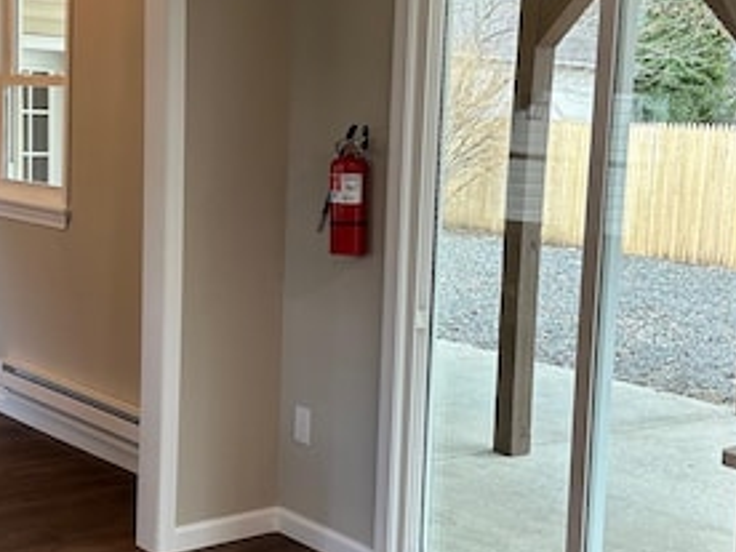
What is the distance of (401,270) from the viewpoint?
12.6 feet

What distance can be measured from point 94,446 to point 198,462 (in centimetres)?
121

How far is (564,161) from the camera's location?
3.43 metres

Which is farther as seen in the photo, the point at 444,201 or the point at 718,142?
the point at 444,201

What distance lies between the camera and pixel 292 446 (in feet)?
14.3

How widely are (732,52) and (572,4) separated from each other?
22.7 inches

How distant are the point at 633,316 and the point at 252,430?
5.30 ft

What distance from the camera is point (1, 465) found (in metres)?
5.11

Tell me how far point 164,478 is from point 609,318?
1678 mm

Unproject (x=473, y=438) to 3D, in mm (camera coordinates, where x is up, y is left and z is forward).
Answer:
(-503, -326, 3813)

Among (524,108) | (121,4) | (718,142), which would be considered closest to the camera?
(718,142)

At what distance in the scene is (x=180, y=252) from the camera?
4.08 m

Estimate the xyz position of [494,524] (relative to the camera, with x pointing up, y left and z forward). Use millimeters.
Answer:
(-755, -386, 3756)

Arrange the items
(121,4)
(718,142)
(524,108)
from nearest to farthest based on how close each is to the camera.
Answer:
1. (718,142)
2. (524,108)
3. (121,4)

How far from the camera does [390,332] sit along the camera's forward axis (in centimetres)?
389

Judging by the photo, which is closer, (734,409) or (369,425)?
(734,409)

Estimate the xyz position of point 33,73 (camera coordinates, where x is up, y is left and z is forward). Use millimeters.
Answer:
(943, 1556, 5731)

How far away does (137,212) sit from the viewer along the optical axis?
5005 millimetres

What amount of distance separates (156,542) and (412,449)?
0.96 metres

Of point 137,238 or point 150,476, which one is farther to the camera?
point 137,238

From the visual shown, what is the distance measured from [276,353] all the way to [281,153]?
0.70 m

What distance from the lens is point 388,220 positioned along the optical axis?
3.87m

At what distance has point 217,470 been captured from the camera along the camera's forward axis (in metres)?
4.27
